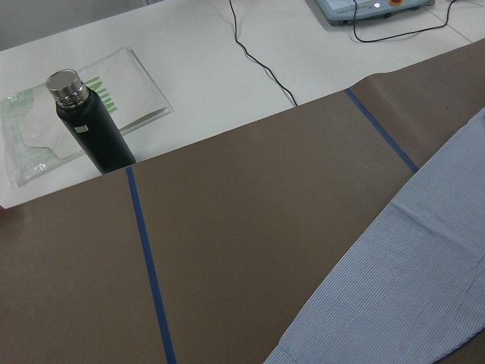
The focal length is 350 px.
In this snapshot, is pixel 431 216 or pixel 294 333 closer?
pixel 294 333

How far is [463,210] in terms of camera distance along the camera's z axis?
47.2 cm

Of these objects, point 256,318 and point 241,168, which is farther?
point 241,168

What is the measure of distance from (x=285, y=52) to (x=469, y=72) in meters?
0.408

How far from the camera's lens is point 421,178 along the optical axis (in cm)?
50.3

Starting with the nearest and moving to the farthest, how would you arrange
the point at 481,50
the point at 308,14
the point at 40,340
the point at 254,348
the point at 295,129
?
the point at 254,348 < the point at 40,340 < the point at 295,129 < the point at 481,50 < the point at 308,14

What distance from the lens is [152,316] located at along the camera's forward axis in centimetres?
43.9

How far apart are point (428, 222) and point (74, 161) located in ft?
2.203

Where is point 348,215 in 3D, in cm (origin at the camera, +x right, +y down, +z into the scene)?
(14.6, 4.4, 48.8)

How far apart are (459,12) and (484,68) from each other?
1.227 feet

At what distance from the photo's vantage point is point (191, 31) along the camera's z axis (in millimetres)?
962

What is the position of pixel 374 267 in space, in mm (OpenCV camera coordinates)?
(164, 104, 442)

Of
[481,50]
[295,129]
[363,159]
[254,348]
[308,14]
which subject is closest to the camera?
[254,348]

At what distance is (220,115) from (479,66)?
50.0 cm

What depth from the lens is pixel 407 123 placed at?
1.862ft

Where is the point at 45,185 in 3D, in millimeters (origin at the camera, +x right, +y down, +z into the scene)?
(-405, 3, 721)

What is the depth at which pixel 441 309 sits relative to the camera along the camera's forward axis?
40.8cm

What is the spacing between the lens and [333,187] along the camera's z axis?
0.515 m

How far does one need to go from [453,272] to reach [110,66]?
0.877 m

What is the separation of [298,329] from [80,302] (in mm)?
280

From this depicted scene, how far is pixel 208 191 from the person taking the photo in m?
0.535

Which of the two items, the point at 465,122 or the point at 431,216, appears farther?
the point at 465,122

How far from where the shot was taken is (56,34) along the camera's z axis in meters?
1.028
